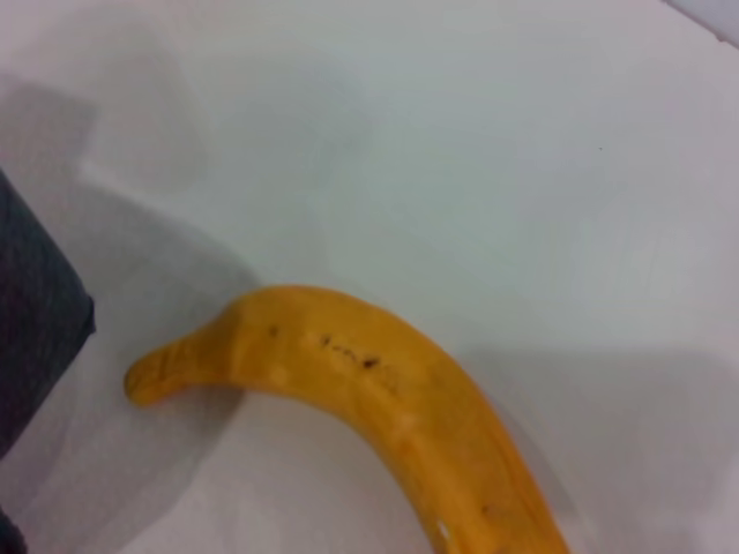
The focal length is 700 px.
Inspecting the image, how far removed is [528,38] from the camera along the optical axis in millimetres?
296

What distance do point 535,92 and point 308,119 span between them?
9.2cm

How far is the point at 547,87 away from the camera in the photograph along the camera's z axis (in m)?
0.284

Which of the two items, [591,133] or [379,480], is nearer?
[379,480]

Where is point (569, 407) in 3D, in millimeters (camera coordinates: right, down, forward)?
(61, 41, 222)

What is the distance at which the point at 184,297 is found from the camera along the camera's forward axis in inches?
9.15

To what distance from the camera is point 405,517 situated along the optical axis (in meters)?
0.205

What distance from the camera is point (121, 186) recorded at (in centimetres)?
25.1

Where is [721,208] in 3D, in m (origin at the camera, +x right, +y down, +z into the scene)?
(0.127, -0.026, 0.261)

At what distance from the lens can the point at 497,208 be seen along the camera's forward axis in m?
0.256

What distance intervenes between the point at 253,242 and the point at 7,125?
4.10 inches

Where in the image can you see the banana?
(370,394)

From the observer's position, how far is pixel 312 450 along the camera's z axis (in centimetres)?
21.2

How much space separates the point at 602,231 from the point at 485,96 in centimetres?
7.3

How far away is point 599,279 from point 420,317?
6.5cm

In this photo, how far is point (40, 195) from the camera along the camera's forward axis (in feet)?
0.809

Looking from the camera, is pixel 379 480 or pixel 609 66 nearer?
pixel 379 480
